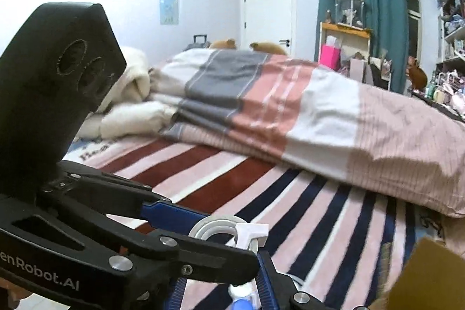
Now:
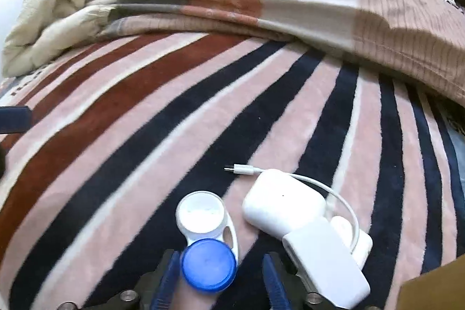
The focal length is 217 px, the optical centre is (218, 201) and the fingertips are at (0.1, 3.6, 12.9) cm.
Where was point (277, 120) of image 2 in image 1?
[282, 242]
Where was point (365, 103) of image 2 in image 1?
[344, 224]
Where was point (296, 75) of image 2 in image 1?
[302, 204]
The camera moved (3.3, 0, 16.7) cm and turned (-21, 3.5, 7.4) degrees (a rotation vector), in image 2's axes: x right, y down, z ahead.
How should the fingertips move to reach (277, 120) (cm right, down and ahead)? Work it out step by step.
In image 1: (282, 242)
Lens distortion: too large to triangulate
Depth by eye: about 18.2 cm
Right of the camera: about 5.4 cm
Down from the camera: about -7.4 cm
From the fingertips = (right, down, depth) - fingertips = (5.4, -7.4, 18.2) - (0.1, 3.6, 12.9) = (5.3, -11.0, 5.3) cm
Is that point where the fingertips would close? no
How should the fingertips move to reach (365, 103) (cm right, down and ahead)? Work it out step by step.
In image 1: (344, 224)
Lens distortion: too large to triangulate
Depth by eye: about 20.7 cm
Right of the camera: about 18.8 cm
Down from the camera: about -12.5 cm
From the fingertips = (right, down, depth) - fingertips = (18.8, -12.5, 20.7) - (0.1, 3.6, 12.9) = (18.7, -16.1, 7.8) cm
Is that point where the fingertips would close? no
